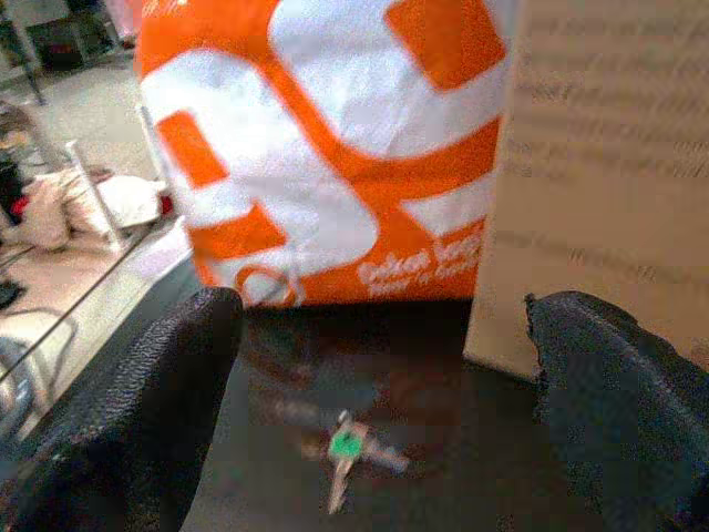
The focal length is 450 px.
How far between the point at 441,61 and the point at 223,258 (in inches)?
8.84

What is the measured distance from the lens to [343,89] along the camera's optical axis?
258 mm

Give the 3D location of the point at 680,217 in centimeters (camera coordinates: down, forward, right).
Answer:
(-1.9, 19.4, 14.2)

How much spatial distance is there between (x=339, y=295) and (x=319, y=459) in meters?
0.12

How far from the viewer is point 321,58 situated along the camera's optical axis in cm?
25.2

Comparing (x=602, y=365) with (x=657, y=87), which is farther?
(x=657, y=87)

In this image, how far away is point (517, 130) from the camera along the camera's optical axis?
8.57 inches

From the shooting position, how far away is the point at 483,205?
29.5 cm

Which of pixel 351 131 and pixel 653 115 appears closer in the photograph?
pixel 653 115

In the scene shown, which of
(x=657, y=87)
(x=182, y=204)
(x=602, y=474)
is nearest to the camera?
(x=602, y=474)

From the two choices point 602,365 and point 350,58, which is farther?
point 350,58

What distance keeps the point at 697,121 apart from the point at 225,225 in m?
0.29

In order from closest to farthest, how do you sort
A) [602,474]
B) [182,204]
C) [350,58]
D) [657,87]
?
[602,474] < [657,87] < [350,58] < [182,204]

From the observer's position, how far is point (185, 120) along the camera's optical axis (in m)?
0.31

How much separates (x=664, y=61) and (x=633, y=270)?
9.6 centimetres

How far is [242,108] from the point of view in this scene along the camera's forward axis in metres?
0.28

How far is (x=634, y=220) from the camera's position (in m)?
0.21

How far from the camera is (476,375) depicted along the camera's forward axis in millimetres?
318

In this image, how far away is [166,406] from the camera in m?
0.07

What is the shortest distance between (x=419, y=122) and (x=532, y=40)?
80 mm

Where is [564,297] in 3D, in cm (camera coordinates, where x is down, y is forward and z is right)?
(0.8, 9.3, 4.4)

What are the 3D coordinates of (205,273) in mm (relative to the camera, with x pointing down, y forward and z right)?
(11, 392, -130)

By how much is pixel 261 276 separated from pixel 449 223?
0.15 meters
